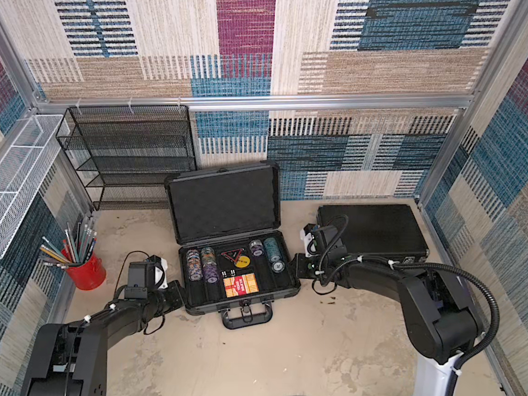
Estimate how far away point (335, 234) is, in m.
0.81
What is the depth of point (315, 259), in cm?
88.5
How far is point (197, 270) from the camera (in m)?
1.01
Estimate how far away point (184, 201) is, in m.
0.99
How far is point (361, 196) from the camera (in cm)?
127.2
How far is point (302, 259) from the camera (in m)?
0.92
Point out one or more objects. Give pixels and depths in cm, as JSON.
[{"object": "red pencil cup", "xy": [93, 271], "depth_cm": 96.6}, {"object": "black wire mesh shelf", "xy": [103, 139], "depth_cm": 106.2}, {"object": "bundle of coloured pencils", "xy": [77, 247], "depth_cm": 98.1}]
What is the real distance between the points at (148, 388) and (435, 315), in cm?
65.8
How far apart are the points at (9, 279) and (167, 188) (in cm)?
44.5
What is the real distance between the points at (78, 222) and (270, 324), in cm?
77.9
